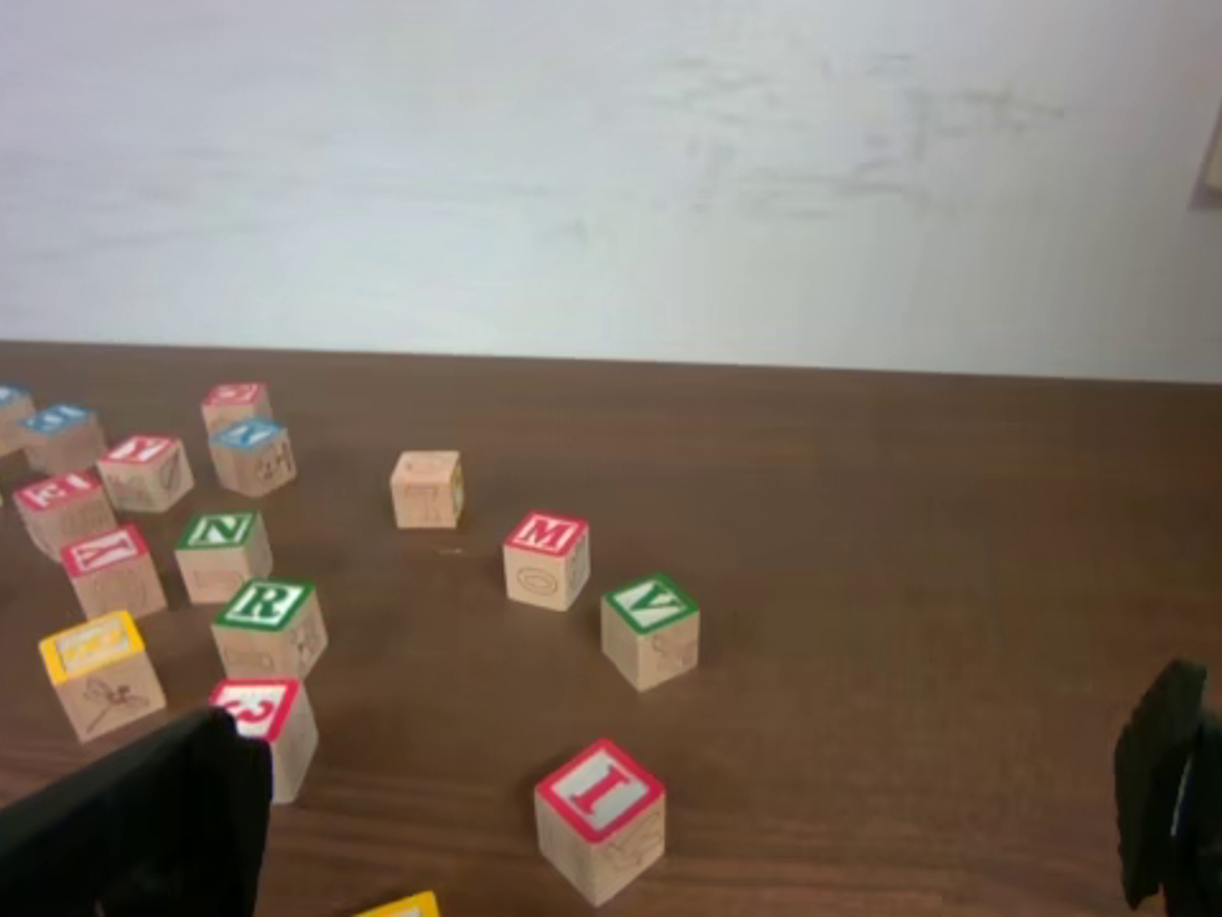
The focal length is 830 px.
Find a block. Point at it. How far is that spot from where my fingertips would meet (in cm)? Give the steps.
Where the fingertips would meet: at (647, 760), depth ≈ 9.5 cm
Block: at (596, 801), depth ≈ 25.4 cm
Forward = object depth - fingertip depth = 25.4 - 9.5 = 15.9 cm
Right of the fingertips ≈ -1.6 cm
Down from the fingertips ≈ 7.1 cm
Total distance = √(forward² + right² + down²) = √(15.9² + (-1.6)² + 7.1²) = 17.5 cm
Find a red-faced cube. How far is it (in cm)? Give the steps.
Position in the image: (546, 546)
Edge pixels: (539, 604), (554, 516)
Size in the image = √((554 - 539)² + (604 - 516)²) = 89 px
Real size ≈ 4.1 cm
Depth = focal length · real size / size in the image = 830 · 4.1 / 89 = 38.2 cm
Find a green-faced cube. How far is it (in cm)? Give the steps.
Position in the image: (647, 610)
Edge pixels: (603, 651), (698, 608)
Size in the image = √((698 - 603)² + (651 - 608)²) = 104 px
Real size ≈ 4.5 cm
Depth = focal length · real size / size in the image = 830 · 4.5 / 104 = 35.9 cm
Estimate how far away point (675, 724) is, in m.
0.321
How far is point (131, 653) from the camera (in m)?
0.306
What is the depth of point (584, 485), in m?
0.474
